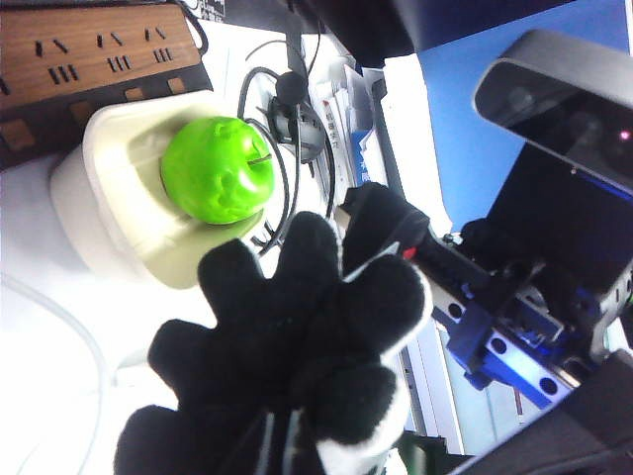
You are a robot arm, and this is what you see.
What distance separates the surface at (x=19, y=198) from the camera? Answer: Around 24.7 cm.
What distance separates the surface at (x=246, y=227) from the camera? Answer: Around 35.9 cm.
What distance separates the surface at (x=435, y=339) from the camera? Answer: Around 97.8 cm.
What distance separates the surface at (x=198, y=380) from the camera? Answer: Around 11.8 cm.
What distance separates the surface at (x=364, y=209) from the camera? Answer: Around 18.2 cm.
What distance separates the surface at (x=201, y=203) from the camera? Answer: Around 32.3 cm.
